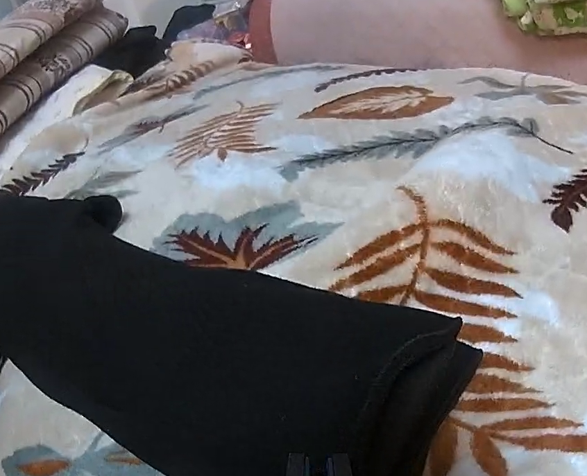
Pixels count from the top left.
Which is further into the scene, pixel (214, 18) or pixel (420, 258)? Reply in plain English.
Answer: In terms of distance to the camera, between pixel (214, 18) and pixel (420, 258) the larger belongs to pixel (214, 18).
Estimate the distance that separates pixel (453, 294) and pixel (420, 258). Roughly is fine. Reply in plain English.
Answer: The actual distance between pixel (453, 294) and pixel (420, 258) is close to 25 millimeters.
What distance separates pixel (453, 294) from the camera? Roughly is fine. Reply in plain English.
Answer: In camera coordinates, pixel (453, 294) has a depth of 207 millimeters.
